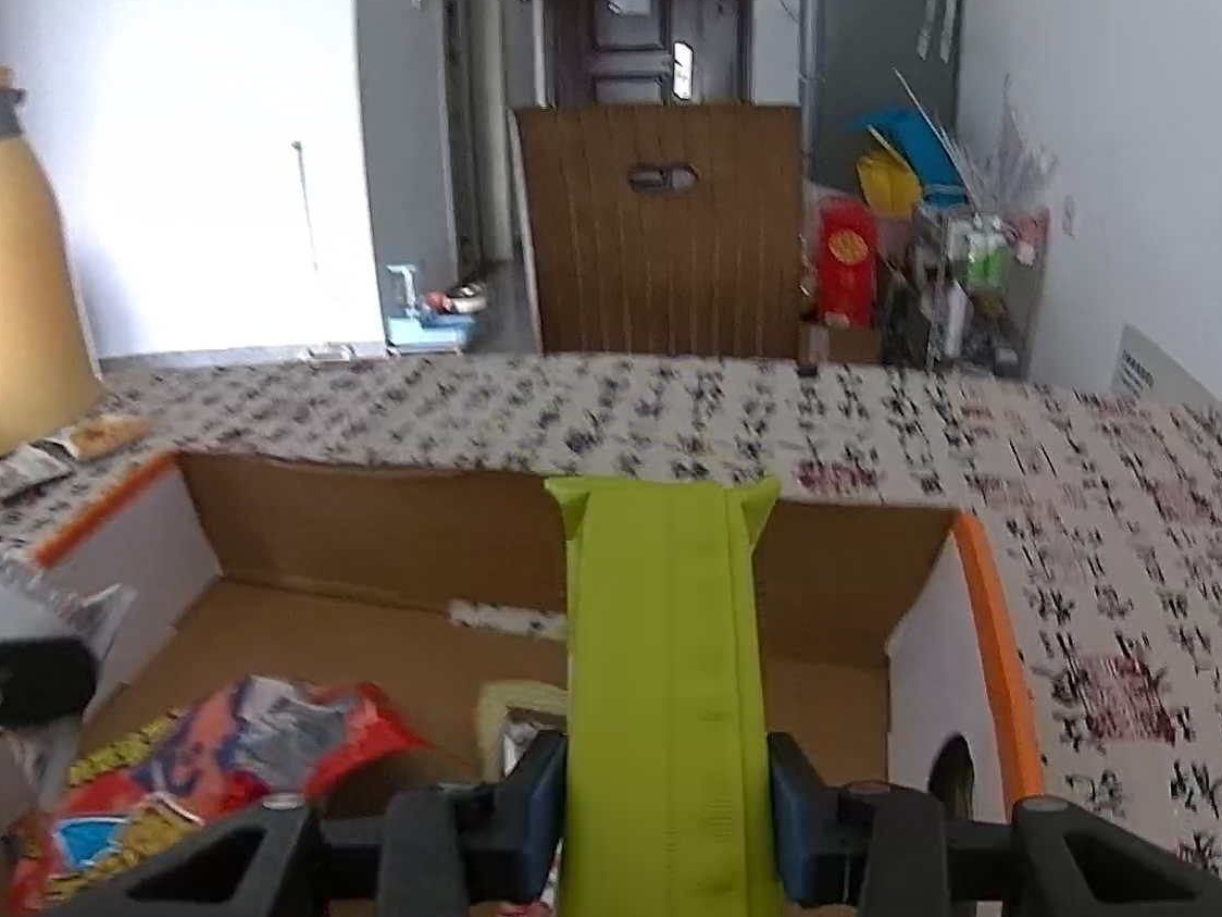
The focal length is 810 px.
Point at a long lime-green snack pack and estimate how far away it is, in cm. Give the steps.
Pixel: (663, 690)
Endpoints: (568, 725), (766, 721)
Apparent span = √((766 - 568)² + (725 - 721)²) = 198 px
True span ≈ 3.2 cm
Depth = focal length × true span / apparent span = 810 × 3.2 / 198 = 13.1 cm
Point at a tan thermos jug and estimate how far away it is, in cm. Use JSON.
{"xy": [0, 265], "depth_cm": 41.8}
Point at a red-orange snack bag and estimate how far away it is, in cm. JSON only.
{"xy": [228, 766], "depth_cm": 20.7}
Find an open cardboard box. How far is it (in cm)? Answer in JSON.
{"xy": [359, 527], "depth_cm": 30.7}
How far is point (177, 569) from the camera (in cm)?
31.0
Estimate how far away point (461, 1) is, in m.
2.935
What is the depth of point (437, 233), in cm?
301.3
